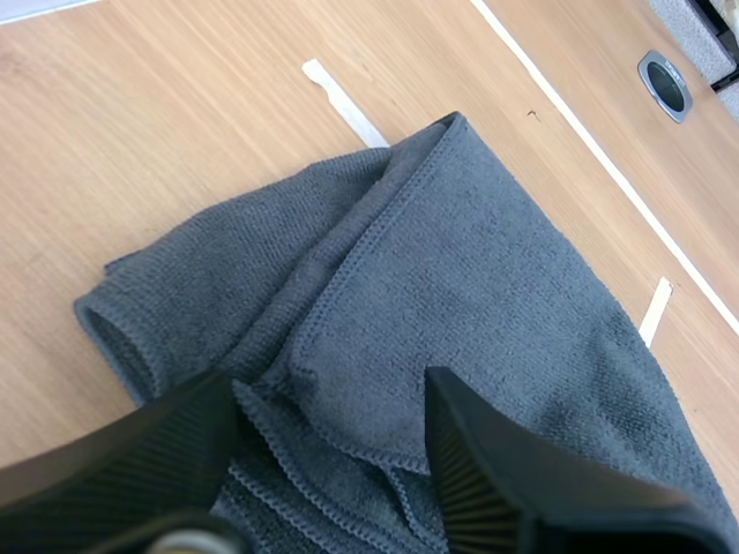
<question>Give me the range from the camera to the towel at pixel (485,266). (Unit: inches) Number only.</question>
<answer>7.5</answer>
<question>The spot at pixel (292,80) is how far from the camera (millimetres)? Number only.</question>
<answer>209</answer>
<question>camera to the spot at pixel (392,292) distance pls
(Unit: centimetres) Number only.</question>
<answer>16.5</answer>
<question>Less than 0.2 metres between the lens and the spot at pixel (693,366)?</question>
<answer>no</answer>
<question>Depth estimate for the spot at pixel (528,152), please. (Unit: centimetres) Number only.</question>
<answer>28.2</answer>
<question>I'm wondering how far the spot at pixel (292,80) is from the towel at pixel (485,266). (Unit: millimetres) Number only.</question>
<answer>124</answer>
